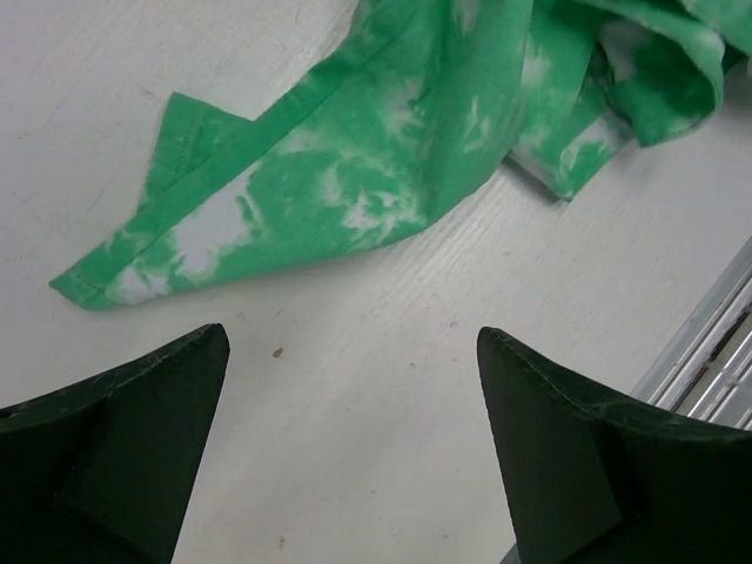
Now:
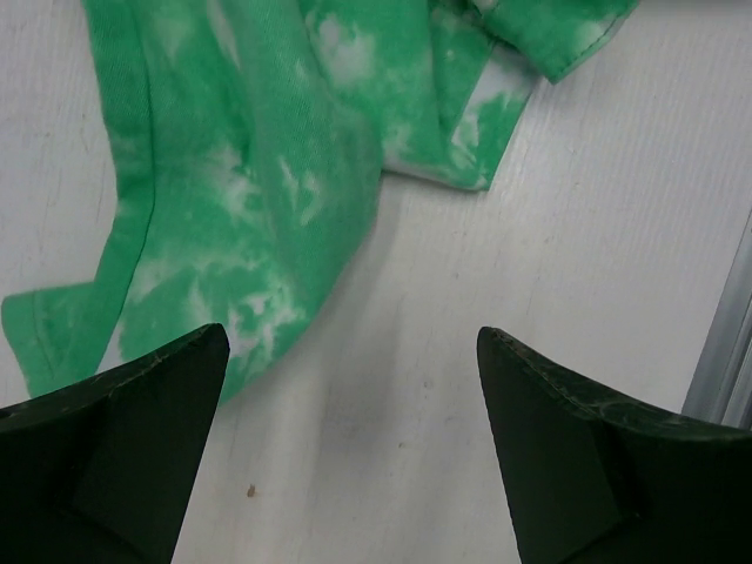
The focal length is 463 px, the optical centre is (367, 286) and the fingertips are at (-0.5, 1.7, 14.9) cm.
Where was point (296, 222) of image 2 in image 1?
[460, 148]
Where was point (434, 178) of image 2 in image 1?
[540, 176]
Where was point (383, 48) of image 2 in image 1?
[553, 73]
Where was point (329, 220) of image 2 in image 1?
[478, 158]
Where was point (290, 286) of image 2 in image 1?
[419, 199]
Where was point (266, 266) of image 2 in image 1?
[402, 178]
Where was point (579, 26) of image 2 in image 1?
[677, 116]
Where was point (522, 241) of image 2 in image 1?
[561, 251]
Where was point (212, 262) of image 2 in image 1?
[355, 156]
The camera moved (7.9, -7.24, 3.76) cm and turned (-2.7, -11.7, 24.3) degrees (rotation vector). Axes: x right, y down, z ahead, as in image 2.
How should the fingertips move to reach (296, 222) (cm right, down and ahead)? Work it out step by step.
Same point in image 1: (460, 148)
Lens distortion: small
With the camera's turn undone = (460, 148) rotated by (2.7, 11.7, -24.3) degrees = (487, 68)
Parallax in x = 487 - 296 = 191 px
Pixels from centre = 487 - 367 = 120 px
Depth = (focal length * move right - pixels from centre * move ahead) / parallax = (463 * 7.9 - 120 * 3.76) / 191 = (3657.7 - 451.2) / 191 = 3206.5 / 191 = 16.8 cm
Right of the camera = (x - centre x) * depth / focal length = (296 - 367) * 16.8 / 463 = -2.6 cm
Down from the camera = (y - centre y) * depth / focal length = (222 - 286) * 16.8 / 463 = -2.3 cm
Offset = (right, down, depth) - fingertips = (-2.6, -2.3, 16.8) - (-0.5, 1.7, 14.9) = (-2.1, -4.0, 1.9) cm
Between the fingers? no
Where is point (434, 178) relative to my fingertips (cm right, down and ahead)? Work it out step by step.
Same point in image 1: (540, 176)
Lens distortion: small
With the camera's turn undone = (540, 176) rotated by (2.7, 11.7, -24.3) degrees = (584, 52)
Parallax in x = 584 - 434 = 150 px
Pixels from centre = 584 - 367 = 217 px
Depth = (focal length * move right - pixels from centre * move ahead) / parallax = (463 * 7.9 - 217 * 3.76) / 150 = (3657.7 - 815.92) / 150 = 2841.78 / 150 = 18.9 cm
Right of the camera = (x - centre x) * depth / focal length = (434 - 367) * 18.9 / 463 = 2.7 cm
Down from the camera = (y - centre y) * depth / focal length = (178 - 286) * 18.9 / 463 = -4.4 cm
Offset = (right, down, depth) - fingertips = (2.7, -4.4, 18.9) - (-0.5, 1.7, 14.9) = (3.2, -6.1, 4.0) cm
Between the fingers? no
